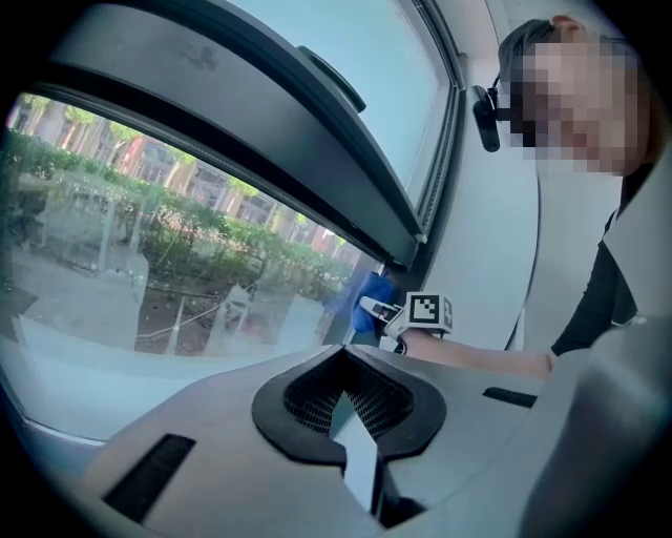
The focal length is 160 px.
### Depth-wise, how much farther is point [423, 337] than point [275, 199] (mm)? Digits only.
44

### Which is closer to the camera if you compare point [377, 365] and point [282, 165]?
point [377, 365]

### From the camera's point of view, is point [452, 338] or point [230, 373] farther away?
point [452, 338]

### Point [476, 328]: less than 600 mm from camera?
yes

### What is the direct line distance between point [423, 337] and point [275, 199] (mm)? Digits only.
320

